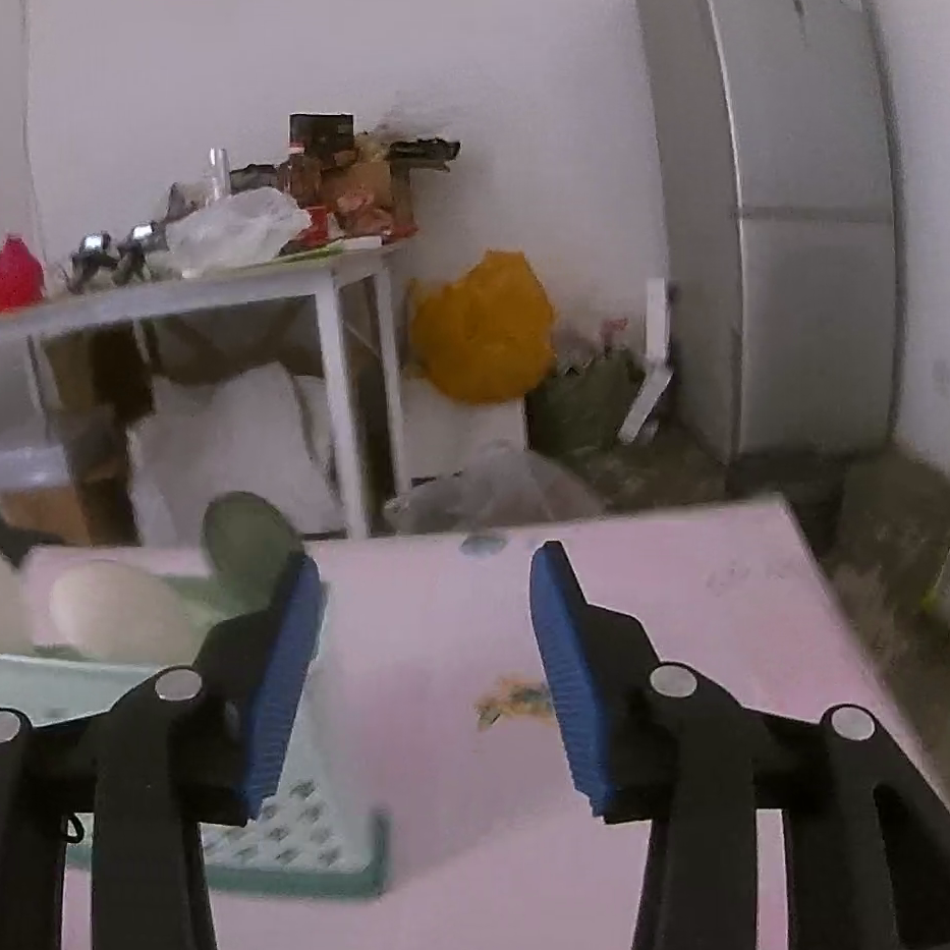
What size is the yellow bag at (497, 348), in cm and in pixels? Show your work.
Real size ≈ 36.1 cm
Edges: (453, 283), (527, 391)
Size in the image = √((527 - 453)² + (391 - 283)²) = 131 px
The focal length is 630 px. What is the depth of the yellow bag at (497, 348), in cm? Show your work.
Distance from the camera = focal length × real size / size in the image = 630 × 36.1 / 131 = 173.6 cm
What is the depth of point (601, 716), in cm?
7.3
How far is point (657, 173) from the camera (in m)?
1.928
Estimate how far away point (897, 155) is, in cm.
136.1
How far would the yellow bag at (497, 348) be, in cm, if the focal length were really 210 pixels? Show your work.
Distance from the camera = focal length × real size / size in the image = 210 × 36.1 / 131 = 57.9 cm
